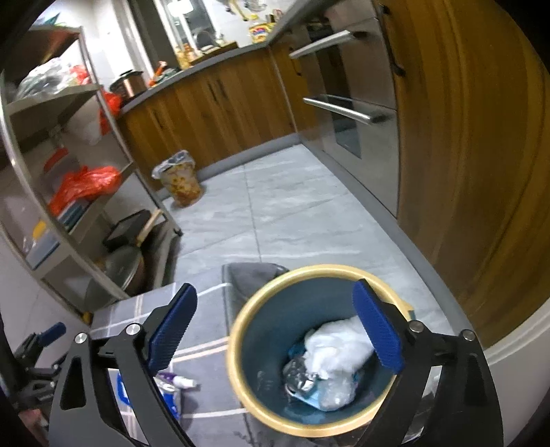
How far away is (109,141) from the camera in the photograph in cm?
103.5

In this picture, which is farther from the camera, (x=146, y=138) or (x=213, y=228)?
(x=146, y=138)

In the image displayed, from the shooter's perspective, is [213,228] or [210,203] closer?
[213,228]

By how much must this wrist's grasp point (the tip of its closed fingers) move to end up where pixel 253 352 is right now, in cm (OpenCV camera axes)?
(-3.8, 16.8, 17.3)

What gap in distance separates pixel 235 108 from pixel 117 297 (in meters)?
1.248

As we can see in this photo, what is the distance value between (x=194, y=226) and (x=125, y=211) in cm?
52.7

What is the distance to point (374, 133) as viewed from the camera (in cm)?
48.2

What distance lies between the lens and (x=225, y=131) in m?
1.298

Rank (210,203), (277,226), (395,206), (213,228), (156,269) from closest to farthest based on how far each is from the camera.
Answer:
(395,206) < (156,269) < (277,226) < (213,228) < (210,203)

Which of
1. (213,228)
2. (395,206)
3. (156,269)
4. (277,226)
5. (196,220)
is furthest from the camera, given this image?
(196,220)

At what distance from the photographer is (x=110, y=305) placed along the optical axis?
0.472m

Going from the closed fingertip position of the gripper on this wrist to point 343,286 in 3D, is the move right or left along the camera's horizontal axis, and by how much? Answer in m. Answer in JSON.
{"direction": "right", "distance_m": 0.112}

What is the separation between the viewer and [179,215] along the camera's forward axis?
1.228 meters

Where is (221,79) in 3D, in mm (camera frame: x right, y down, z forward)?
(-342, -929, 1068)

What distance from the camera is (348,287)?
1.067 feet

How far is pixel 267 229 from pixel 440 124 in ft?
2.378

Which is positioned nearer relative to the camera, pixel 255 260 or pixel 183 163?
pixel 255 260

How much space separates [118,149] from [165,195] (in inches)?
21.38

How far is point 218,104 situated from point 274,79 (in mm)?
400

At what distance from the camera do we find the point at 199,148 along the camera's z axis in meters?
1.327

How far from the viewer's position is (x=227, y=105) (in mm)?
1186

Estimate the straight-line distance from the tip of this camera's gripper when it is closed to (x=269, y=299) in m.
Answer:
0.218

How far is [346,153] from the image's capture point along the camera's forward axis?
2.411 feet

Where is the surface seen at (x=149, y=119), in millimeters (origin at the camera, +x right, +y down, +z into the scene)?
(-847, -726, 1106)

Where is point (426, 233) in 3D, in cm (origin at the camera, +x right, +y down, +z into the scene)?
(35.7, 1.5, 40.9)

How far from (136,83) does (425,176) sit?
180.1 cm

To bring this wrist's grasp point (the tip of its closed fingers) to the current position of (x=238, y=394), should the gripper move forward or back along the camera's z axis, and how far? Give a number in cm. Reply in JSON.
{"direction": "forward", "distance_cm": 8.4}
